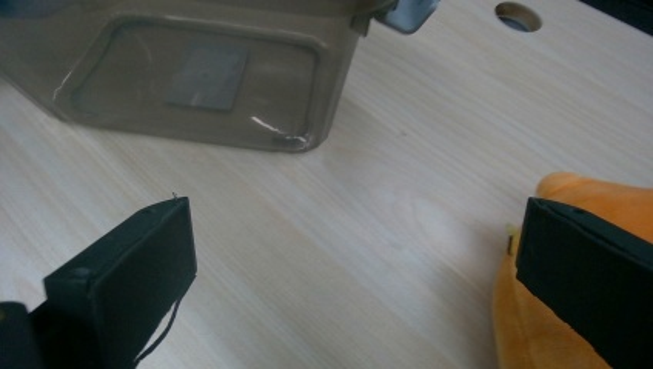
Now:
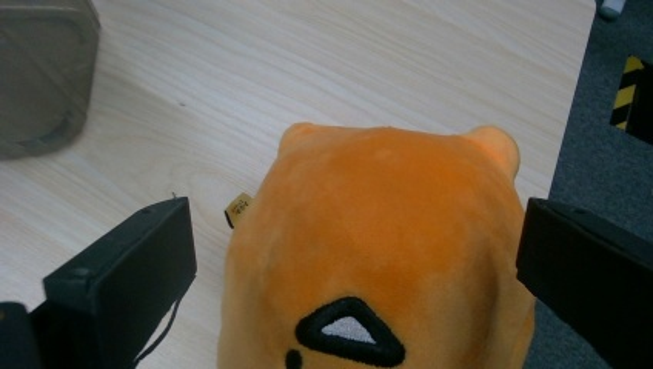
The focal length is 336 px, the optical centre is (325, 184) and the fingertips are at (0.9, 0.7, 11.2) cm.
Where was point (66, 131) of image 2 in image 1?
[310, 136]
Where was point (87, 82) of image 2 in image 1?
[331, 99]
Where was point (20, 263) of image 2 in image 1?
[270, 243]
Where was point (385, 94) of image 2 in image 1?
[584, 162]
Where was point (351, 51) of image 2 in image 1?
[549, 117]
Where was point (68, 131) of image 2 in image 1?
[311, 137]
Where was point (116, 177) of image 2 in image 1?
[349, 185]
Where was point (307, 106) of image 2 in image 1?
[513, 158]
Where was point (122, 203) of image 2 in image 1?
[353, 209]
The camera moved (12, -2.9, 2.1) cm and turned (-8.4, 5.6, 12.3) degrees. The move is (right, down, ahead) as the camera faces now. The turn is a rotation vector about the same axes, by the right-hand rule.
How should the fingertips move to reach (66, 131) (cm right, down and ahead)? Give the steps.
Same point in image 1: (310, 136)
Lens distortion: small
Corrected for the turn = (310, 136) rotated by (8.4, -5.6, -12.3) degrees = (260, 92)
Shift in x = 260 - 66 = 194 px
Pixels from centre = 260 - 325 = -65 px
Depth = (focal length * move right - pixels from centre * move ahead) / shift = (336 * 12 - (-65) * 2.1) / 194 = (4032 - (-136.5)) / 194 = 4168.5 / 194 = 21.5 cm
Right of the camera ~ -16.8 cm
Down from the camera ~ -3.4 cm
From the fingertips = (right, down, depth) - fingertips = (-16.8, -3.4, 21.5) - (0.9, 0.7, 11.2) = (-17.7, -4.1, 10.3) cm
Between the fingers? no
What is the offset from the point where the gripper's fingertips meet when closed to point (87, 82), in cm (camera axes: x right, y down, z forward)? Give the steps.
Same point in image 1: (331, 99)
Lens distortion: small
Corrected for the turn = (331, 99) rotated by (8.4, -5.6, -12.3) degrees = (273, 48)
Shift in x = 273 - 87 = 186 px
Pixels from centre = 273 - 325 = -52 px
Depth = (focal length * move right - pixels from centre * move ahead) / shift = (336 * 12 - (-52) * 2.1) / 186 = (4032 - (-109.2)) / 186 = 4141.2 / 186 = 22.3 cm
Right of the camera ~ -16.0 cm
Down from the camera ~ -6.9 cm
From the fingertips = (right, down, depth) - fingertips = (-16.0, -6.9, 22.3) - (0.9, 0.7, 11.2) = (-16.9, -7.6, 11.1) cm
Between the fingers? no
